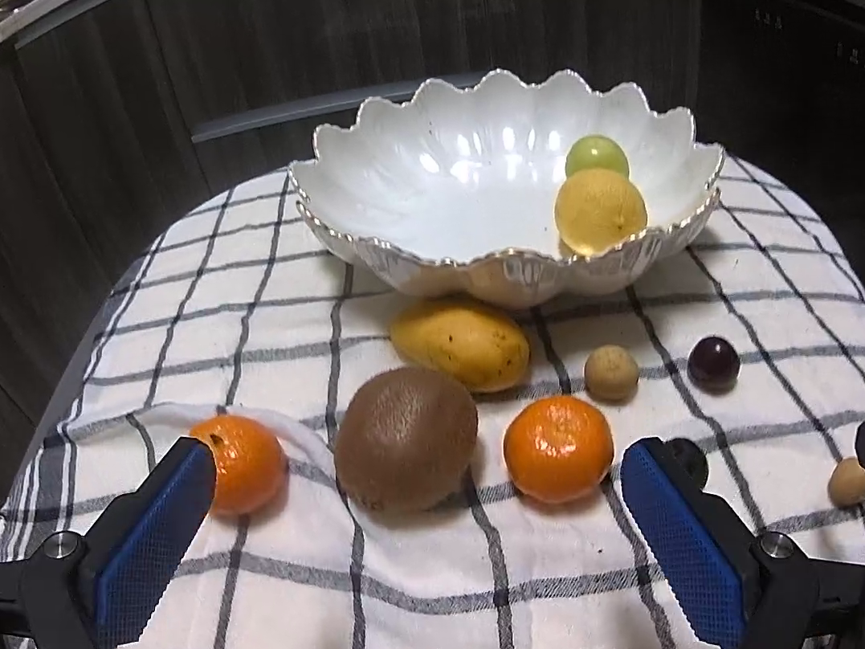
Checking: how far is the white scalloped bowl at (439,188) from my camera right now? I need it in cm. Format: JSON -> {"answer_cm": 39.4}
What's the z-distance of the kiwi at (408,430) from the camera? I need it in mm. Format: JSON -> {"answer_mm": 184}
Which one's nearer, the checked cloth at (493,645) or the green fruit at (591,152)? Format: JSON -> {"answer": "checked cloth"}
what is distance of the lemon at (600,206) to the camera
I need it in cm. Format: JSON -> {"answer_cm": 25.8}
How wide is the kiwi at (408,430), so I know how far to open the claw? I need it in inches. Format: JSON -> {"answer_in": 2.2}
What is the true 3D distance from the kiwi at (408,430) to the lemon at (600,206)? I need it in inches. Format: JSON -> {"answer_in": 6.5}
